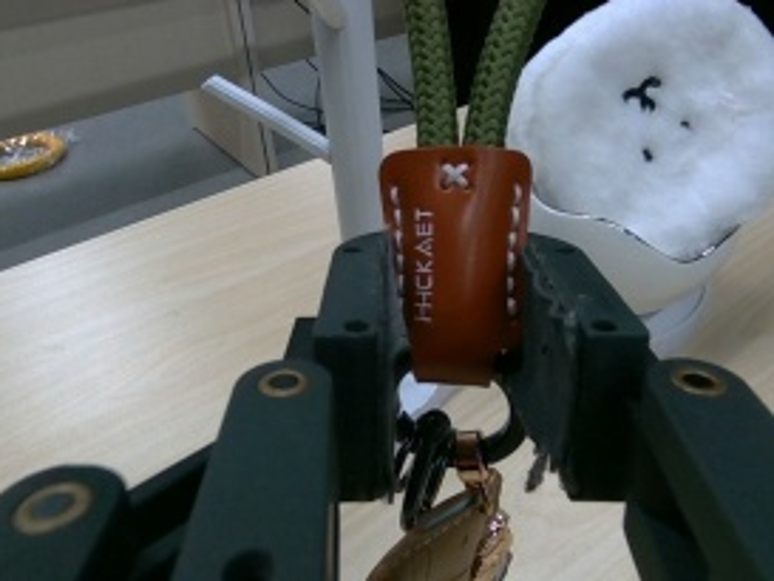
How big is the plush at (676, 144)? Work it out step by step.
Physical size ~ 12.0 cm
Edges: (584, 18), (736, 226)
Apparent size = sqrt((736 - 584)**2 + (226 - 18)**2) = 258 px
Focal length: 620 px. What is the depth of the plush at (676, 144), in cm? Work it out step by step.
Depth = focal length * physical size / apparent size = 620 * 12.0 / 258 = 28.8 cm
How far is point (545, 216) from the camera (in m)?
0.28
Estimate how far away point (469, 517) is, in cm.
9.3
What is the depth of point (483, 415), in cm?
29.4
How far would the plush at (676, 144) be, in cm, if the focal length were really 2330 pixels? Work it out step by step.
Depth = focal length * physical size / apparent size = 2330 * 12.0 / 258 = 108.4 cm
